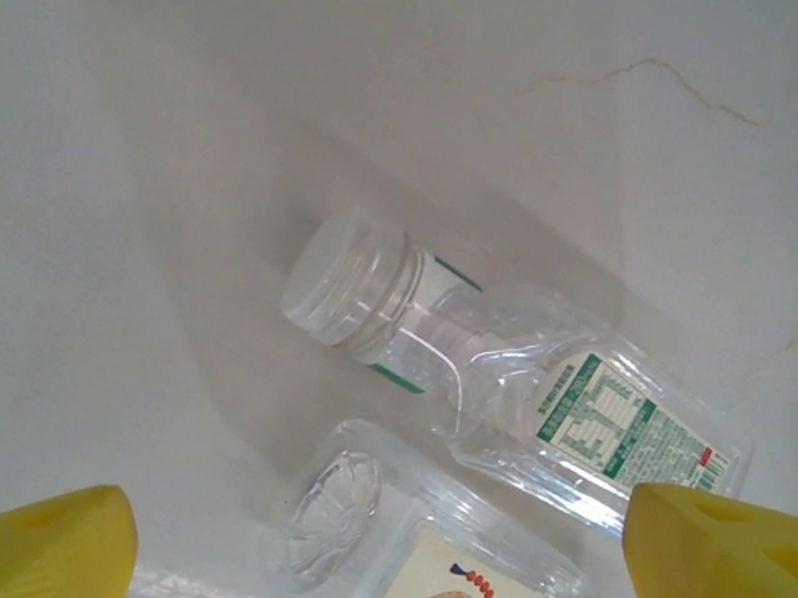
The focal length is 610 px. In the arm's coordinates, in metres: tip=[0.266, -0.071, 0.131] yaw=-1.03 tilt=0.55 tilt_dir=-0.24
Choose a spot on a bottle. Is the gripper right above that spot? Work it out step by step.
Bottle: at (560, 411)
Going straight down, the gripper lands at: (241, 380)
Gap right in the picture: about 0.079 m
Gap up in the picture: about -0.005 m
Picture right, in the arm's axes = (cos(yaw), sin(yaw)) = (cos(-1.03), sin(-1.03)) = (0.515, -0.857)
Picture up, in the arm's axes = (-sin(yaw), cos(yaw)) = (0.857, 0.515)
Move = gap right * picture right + gap up * picture up = 0.079 * (0.515, -0.857) + (-0.005) * (0.857, 0.515) = (0.036, -0.070) m
Goal = tip + move = (0.266, -0.071) + (0.036, -0.070) = (0.302, -0.141) m
Distance to move = sqrt(0.036^2 + (-0.070)^2) = 0.079 m
Lined up (within 0.02 m)? 0.079 >= 0.02, so no
